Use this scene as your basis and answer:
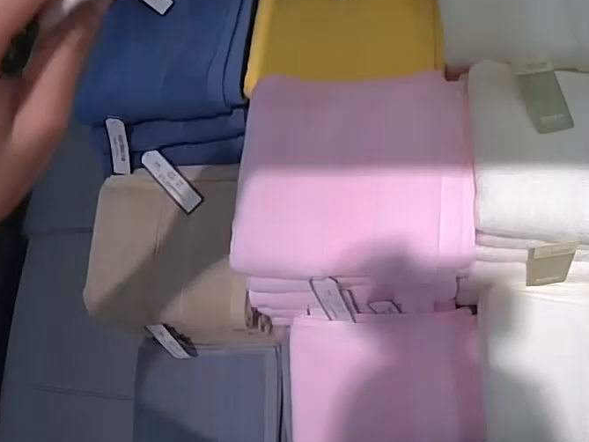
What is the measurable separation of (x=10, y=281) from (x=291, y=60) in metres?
1.822

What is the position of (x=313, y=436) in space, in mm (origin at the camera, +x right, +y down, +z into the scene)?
(15, 207, 494)

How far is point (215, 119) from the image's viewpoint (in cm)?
56.2

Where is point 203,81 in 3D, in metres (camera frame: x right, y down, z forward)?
(-0.092, -0.139, 0.524)

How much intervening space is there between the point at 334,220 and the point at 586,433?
11.63 inches

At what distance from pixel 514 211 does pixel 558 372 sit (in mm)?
161

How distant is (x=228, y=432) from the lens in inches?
24.84

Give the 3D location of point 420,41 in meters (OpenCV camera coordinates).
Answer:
(0.119, -0.179, 0.505)

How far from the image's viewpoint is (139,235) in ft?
1.909

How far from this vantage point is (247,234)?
1.501ft

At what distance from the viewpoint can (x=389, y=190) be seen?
435 millimetres

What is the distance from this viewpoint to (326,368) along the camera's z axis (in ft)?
1.700

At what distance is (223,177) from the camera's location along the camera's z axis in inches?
22.90

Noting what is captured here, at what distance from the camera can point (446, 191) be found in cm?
42.5

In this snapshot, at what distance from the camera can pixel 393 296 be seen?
1.616ft
